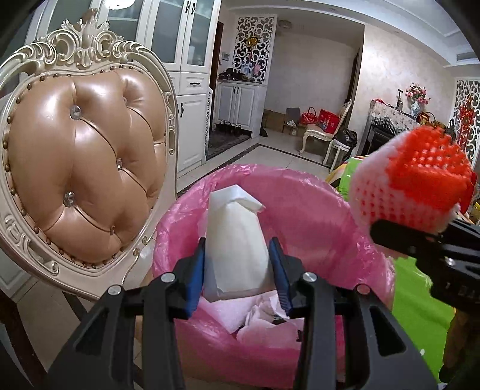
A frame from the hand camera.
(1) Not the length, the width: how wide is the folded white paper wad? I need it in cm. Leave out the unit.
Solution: 3.5
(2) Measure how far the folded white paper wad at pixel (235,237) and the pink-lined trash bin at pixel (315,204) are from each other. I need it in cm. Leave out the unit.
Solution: 17.9
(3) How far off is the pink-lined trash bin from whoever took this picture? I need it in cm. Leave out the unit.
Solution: 24.6
